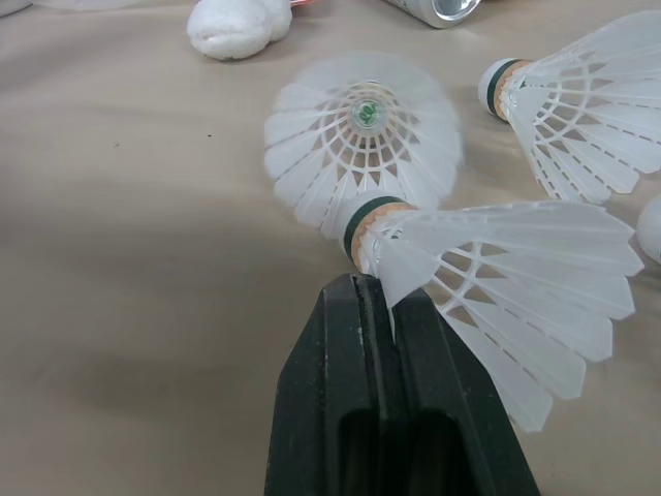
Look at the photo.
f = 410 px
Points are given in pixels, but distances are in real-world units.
The spot at pixel column 305, row 90 and the spot at pixel column 390, row 179 are 4.8 centimeters apart.
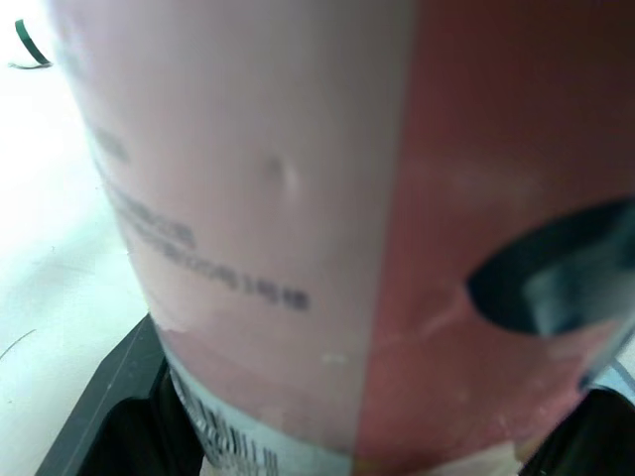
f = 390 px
The spot at pixel column 229, row 441 and the spot at pixel column 527, row 276 are 5.0 centimeters apart.
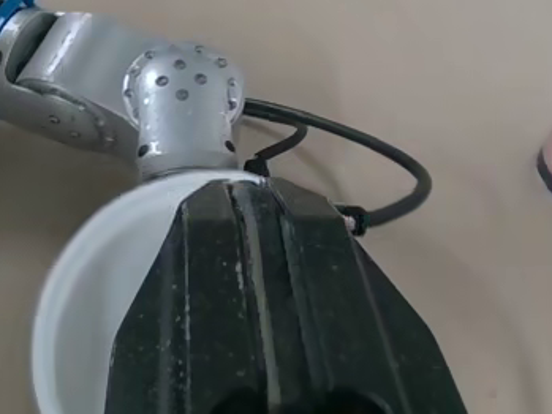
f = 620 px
The spot at pixel column 475, row 117 and the spot at pixel column 90, row 310 are 30.0 centimeters apart.
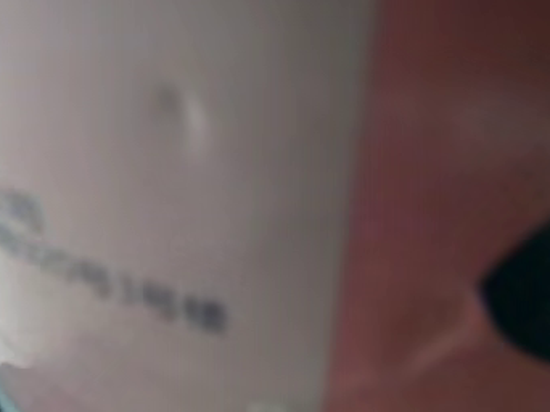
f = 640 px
The spot at pixel column 87, row 274 and the spot at pixel column 41, row 139 are 1.1 centimeters apart.
